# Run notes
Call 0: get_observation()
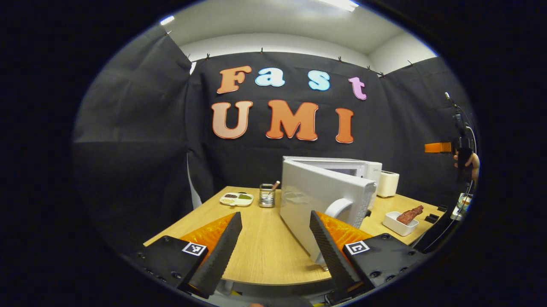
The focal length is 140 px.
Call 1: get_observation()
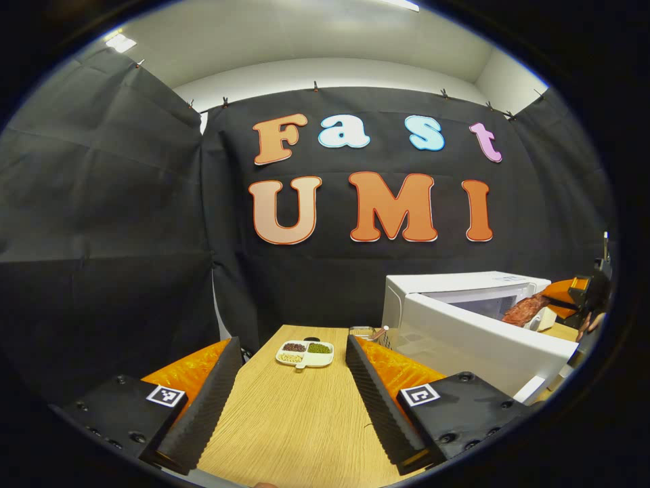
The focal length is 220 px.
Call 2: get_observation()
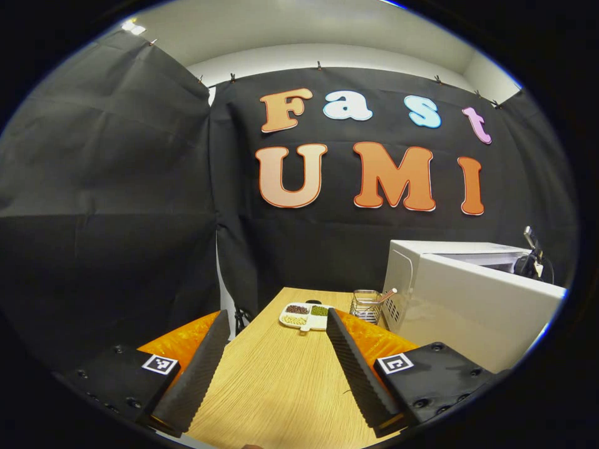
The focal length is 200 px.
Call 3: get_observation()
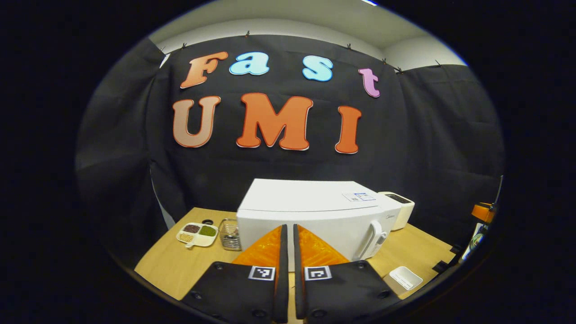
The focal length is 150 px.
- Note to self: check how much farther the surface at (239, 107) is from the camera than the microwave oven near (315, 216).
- Something like 37.8 cm.
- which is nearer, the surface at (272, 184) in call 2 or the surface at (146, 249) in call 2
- Closer: the surface at (146, 249) in call 2
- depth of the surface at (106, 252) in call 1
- About 36.9 cm from the camera.
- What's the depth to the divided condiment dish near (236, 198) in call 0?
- It's about 65.5 cm away.
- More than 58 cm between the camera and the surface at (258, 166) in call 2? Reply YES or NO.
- YES
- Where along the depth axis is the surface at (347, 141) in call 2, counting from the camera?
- 78.9 cm.
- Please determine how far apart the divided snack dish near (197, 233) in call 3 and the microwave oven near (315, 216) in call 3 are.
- Looks like 49.6 cm.
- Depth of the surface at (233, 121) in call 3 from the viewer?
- Looks like 65.1 cm.
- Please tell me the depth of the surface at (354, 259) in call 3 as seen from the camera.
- Roughly 30.5 cm.
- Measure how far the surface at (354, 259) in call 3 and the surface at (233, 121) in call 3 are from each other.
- Around 81.0 cm, point to point.
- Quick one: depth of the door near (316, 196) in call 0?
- 26.8 cm or so.
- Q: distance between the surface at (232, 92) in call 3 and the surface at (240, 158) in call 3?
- It's about 40.0 cm.
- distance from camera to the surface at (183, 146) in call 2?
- The surface at (183, 146) in call 2 sits about 71.6 cm away.
